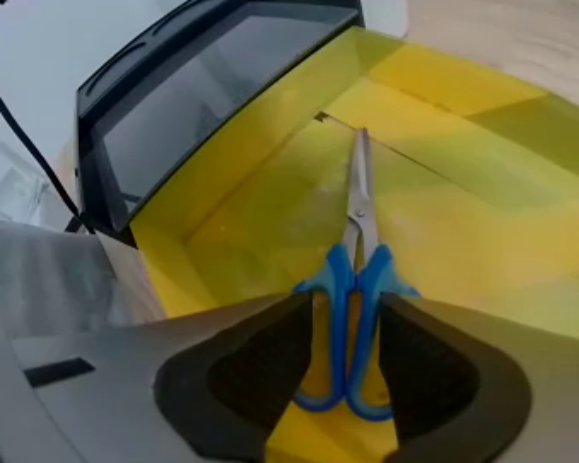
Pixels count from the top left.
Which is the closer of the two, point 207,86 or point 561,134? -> Depth-wise, of point 207,86 and point 561,134, the nearer is point 561,134.
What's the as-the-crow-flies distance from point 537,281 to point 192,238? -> A string stretched from point 537,281 to point 192,238 would measure 20.3 centimeters.
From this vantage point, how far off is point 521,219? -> Point 521,219 has a depth from the camera of 10.5 centimeters.
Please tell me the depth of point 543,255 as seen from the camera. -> The z-distance from the camera to point 543,255 is 9.5 centimeters.
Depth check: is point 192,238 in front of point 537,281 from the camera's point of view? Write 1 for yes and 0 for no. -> 0
